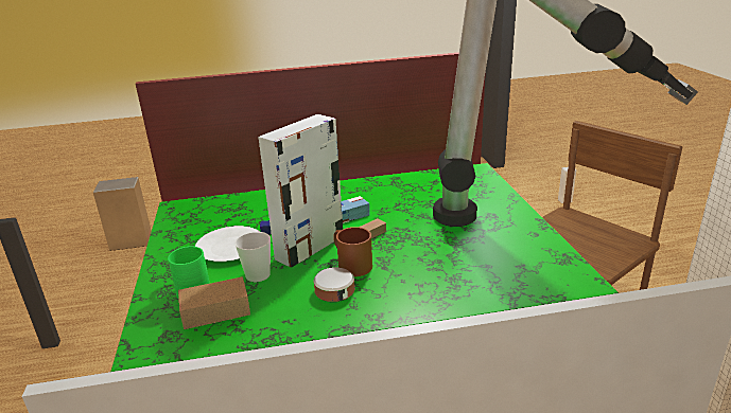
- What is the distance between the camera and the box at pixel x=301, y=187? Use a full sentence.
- The box at pixel x=301, y=187 lies at roughly 4.1 ft from the camera.
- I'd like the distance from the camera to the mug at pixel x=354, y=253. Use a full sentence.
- The depth of the mug at pixel x=354, y=253 is 4.0 ft.
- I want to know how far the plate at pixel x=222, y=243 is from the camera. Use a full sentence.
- The distance between the camera and the plate at pixel x=222, y=243 comes out to 4.6 ft.
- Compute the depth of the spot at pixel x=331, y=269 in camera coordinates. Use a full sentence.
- The estimated depth of the spot at pixel x=331, y=269 from the camera is 4.0 ft.
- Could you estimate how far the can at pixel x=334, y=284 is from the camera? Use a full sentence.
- The can at pixel x=334, y=284 appears at a camera distance of 3.9 ft.
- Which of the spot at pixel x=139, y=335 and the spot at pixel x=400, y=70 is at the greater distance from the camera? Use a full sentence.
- When the spot at pixel x=139, y=335 and the spot at pixel x=400, y=70 are compared by camera distance, the farther is the spot at pixel x=400, y=70.
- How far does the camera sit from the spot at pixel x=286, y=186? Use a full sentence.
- The distance from the camera to the spot at pixel x=286, y=186 is 4.0 ft.
